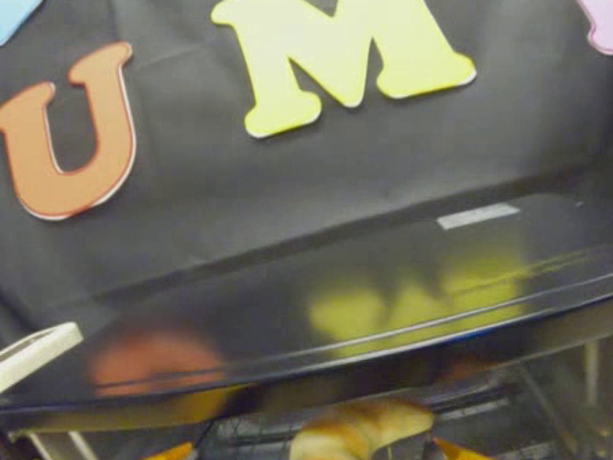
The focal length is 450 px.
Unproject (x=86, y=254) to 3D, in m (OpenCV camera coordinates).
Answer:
(-0.353, 0.035, 0.633)

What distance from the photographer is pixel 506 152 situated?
1.774ft

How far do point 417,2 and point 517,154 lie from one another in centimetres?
30.7

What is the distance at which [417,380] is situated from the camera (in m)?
0.111

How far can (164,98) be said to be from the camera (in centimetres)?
61.2

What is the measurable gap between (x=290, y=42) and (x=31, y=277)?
2.009 ft

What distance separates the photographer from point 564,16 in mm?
511

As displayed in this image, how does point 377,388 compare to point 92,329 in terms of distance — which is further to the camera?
point 92,329

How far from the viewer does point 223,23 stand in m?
0.605

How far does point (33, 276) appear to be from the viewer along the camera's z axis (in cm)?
65.0

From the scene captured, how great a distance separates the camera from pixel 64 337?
47.7 cm

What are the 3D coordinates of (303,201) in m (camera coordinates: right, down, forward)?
(-0.005, -0.044, 0.593)

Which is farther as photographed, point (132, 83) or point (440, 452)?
point (132, 83)

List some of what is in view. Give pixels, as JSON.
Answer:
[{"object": "oven", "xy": [383, 282]}]

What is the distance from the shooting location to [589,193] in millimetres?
516

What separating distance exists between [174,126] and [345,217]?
0.294 m

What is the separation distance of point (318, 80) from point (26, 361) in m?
0.562
